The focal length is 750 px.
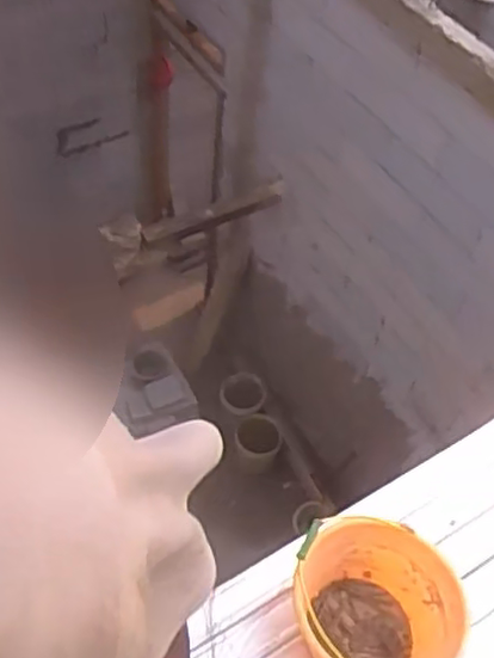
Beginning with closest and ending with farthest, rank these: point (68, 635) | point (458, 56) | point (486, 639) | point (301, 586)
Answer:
point (68, 635)
point (301, 586)
point (486, 639)
point (458, 56)

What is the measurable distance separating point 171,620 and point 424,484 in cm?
132.2

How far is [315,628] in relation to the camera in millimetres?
1304

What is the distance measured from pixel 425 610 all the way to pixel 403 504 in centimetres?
23.1

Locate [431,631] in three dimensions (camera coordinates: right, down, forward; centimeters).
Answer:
(33.5, 54.9, 138.9)

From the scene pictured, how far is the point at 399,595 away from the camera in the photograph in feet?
4.690

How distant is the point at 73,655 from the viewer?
0.185m

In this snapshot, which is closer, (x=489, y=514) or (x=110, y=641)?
(x=110, y=641)

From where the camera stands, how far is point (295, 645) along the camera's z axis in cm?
139.7

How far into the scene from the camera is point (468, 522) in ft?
5.132

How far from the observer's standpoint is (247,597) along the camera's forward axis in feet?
4.725

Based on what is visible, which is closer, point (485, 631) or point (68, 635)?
point (68, 635)

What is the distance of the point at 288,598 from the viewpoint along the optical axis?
1425 millimetres

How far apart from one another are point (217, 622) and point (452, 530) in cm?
51.0

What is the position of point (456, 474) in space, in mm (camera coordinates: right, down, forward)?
(444, 309, 1612)

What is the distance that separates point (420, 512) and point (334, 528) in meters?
0.262

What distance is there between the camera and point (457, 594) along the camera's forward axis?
4.447ft

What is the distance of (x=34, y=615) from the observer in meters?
0.178

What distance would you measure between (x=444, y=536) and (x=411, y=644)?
230mm

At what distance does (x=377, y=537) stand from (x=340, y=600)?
17.3cm

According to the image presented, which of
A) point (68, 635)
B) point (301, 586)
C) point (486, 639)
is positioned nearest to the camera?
point (68, 635)

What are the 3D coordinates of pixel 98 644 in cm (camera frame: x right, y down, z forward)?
(-3.7, 7.9, 18.9)

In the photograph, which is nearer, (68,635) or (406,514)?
(68,635)
